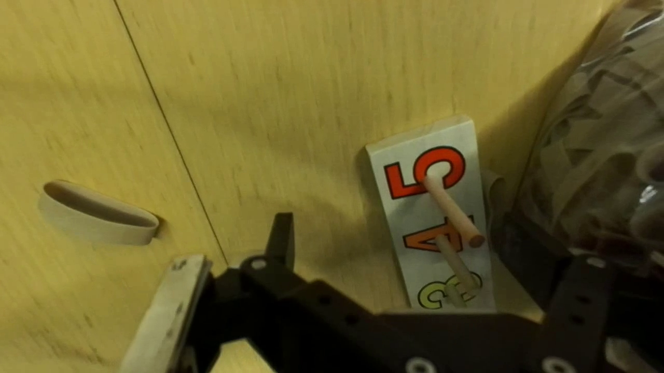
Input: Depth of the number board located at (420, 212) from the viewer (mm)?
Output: ~209 mm
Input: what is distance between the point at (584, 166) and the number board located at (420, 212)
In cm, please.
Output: ~7.9 cm
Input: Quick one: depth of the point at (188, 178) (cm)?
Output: ~19.6 cm
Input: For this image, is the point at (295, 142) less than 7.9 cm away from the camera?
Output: no
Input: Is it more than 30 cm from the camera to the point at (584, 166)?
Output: no
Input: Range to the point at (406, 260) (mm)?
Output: ~229 mm
